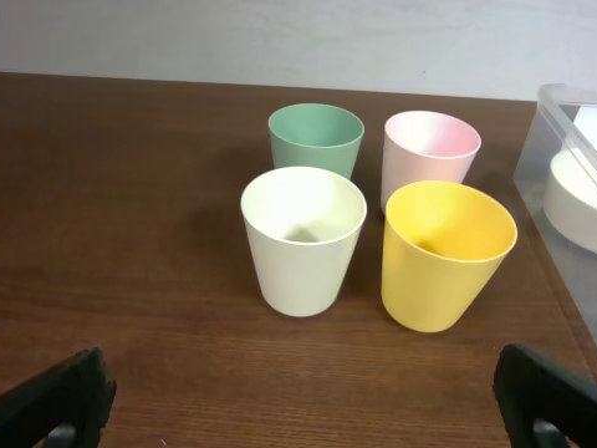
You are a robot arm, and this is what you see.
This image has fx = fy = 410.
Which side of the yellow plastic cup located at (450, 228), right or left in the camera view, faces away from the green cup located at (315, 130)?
Right
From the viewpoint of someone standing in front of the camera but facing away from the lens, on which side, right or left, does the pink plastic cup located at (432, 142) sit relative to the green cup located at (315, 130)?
Right
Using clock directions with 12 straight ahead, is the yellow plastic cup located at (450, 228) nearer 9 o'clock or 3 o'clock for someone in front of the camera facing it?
9 o'clock
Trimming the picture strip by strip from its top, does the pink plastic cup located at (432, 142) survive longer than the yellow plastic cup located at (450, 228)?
No
